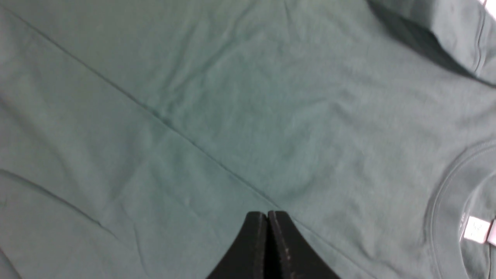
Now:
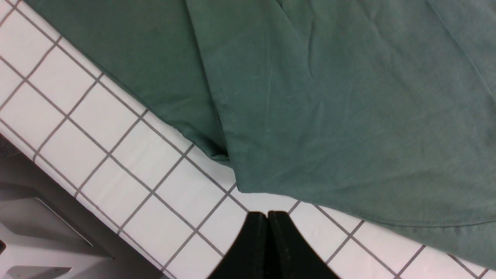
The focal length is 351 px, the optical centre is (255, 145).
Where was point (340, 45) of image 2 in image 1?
[167, 240]
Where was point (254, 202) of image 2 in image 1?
out of view
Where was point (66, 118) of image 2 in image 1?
out of view
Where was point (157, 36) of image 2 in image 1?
out of view
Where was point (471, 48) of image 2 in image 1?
[281, 200]
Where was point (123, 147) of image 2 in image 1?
out of view
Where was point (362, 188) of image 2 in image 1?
out of view
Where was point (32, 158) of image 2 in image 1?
out of view
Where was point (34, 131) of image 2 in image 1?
out of view
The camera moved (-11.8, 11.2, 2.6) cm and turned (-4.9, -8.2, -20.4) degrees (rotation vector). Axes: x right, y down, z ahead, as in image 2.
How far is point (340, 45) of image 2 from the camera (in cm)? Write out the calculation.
Match in image 1: (167, 240)
Lens distortion: small
Corrected for the turn = (167, 240) rotated by (4.9, 8.2, 20.4) degrees = (198, 181)
Shift in x = 198 - 340 = -142 px
Pixels from centre = 198 - 255 = -57 px
Depth = (focal length * move right - pixels from centre * move ahead) / shift = (351 * (-11.8) - (-57) * 2.6) / (-142) = (-4141.8 - (-148.2)) / (-142) = -3993.6 / (-142) = 28.1 cm
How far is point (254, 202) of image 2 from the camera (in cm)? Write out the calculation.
Match in image 1: out of view, so can't triangulate
Estimated depth: about 29.0 cm
